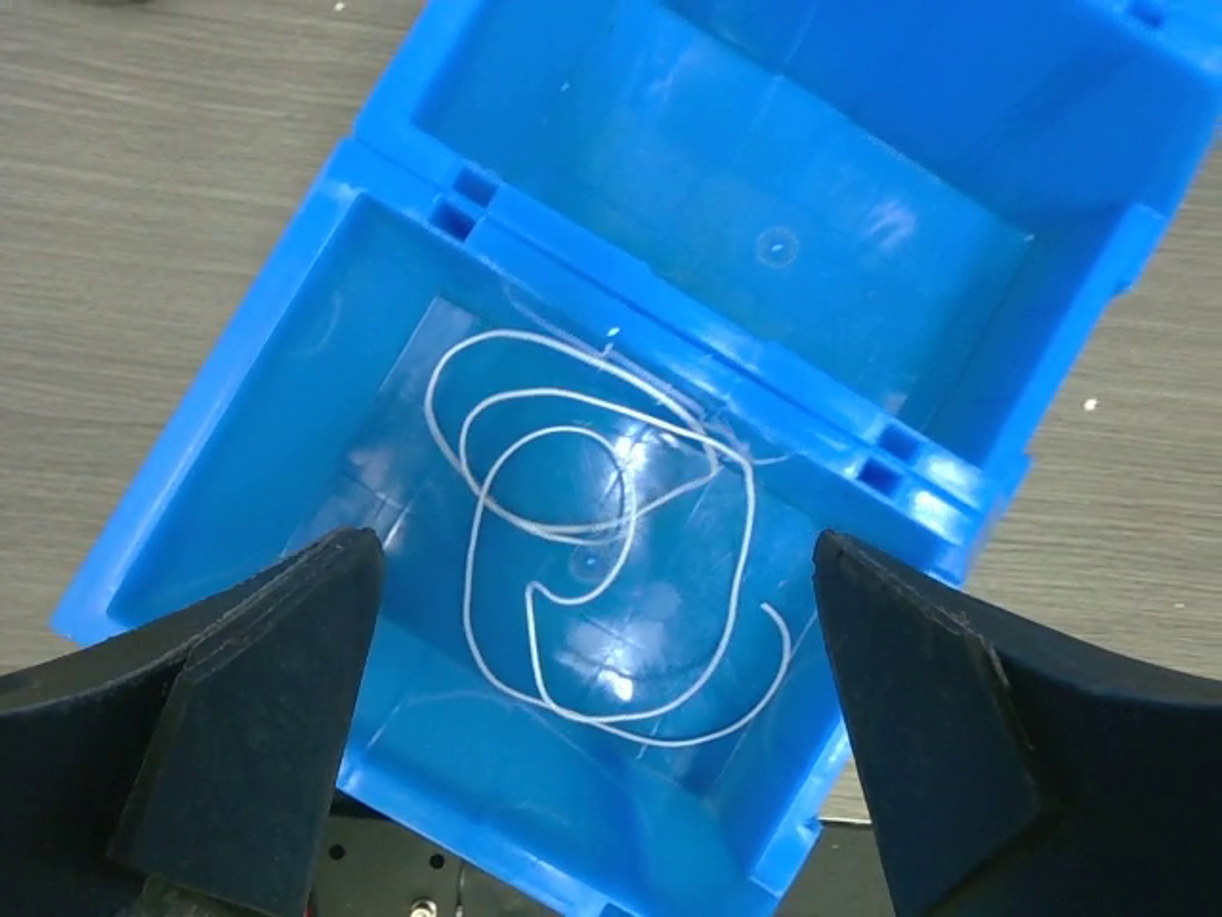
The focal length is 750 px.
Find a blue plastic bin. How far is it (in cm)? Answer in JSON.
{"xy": [732, 268], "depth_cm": 31.1}
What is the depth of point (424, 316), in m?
0.303
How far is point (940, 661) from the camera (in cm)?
9.6
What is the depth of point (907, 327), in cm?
31.5
